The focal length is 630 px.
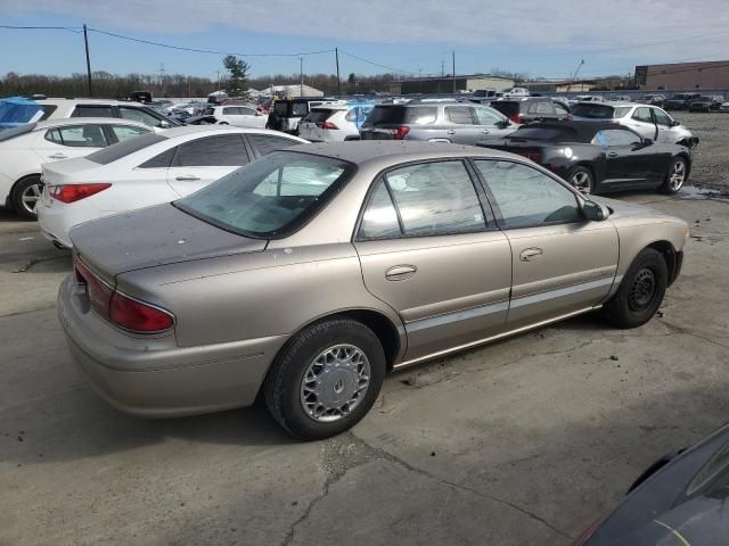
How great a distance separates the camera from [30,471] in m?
3.14

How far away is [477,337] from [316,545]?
1840 millimetres

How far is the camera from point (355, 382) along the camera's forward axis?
3.45m

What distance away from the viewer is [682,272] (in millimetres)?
6738

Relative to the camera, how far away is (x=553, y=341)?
481 cm

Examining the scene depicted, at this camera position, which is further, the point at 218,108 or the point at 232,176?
the point at 218,108

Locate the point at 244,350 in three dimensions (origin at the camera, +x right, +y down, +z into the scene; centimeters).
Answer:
(-58, 37, 304)

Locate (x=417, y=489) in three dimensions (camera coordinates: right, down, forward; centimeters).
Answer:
(25, 104, 303)

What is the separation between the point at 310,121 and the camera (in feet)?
54.2

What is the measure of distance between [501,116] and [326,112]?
4528mm

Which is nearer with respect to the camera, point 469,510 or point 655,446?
point 469,510

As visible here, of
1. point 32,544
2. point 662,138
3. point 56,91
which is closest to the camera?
point 32,544

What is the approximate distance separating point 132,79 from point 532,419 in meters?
77.2

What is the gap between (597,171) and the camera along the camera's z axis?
10148mm

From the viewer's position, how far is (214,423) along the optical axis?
361cm

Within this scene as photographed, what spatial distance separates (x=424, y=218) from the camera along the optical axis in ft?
12.2

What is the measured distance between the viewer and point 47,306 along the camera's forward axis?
5402mm

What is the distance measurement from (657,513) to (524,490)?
4.28ft

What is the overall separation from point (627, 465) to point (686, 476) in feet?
4.57

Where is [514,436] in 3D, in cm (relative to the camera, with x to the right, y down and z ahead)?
(83, 90, 351)

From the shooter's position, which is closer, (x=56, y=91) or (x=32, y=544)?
(x=32, y=544)

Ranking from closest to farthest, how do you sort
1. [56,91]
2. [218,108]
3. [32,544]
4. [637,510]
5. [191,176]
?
[637,510], [32,544], [191,176], [218,108], [56,91]

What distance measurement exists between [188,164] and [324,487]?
4.51 m
